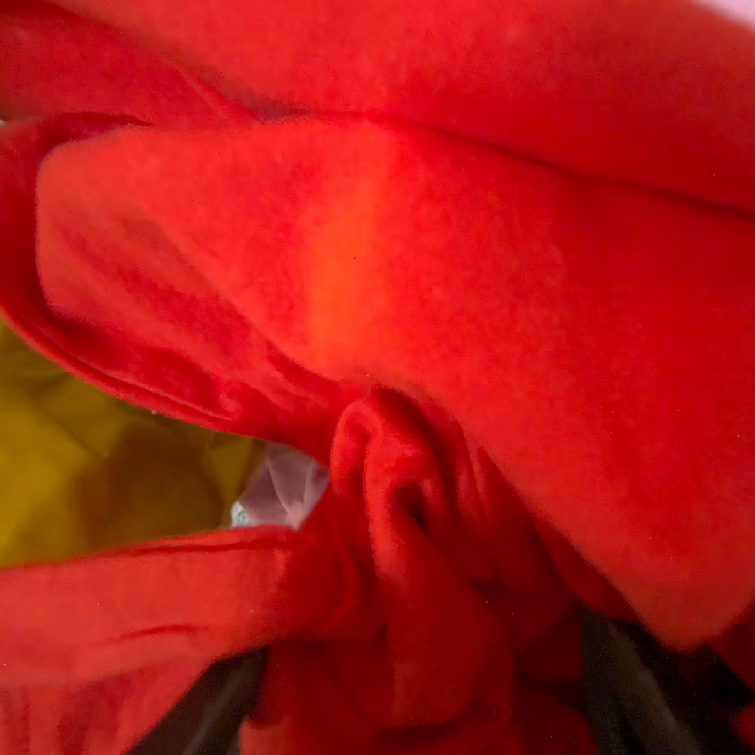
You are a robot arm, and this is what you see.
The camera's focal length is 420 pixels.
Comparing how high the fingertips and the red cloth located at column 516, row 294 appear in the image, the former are lower.
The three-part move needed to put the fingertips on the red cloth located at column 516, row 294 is 11 millimetres right, 70 millimetres up and 5 millimetres back.
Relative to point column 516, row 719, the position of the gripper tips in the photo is higher.
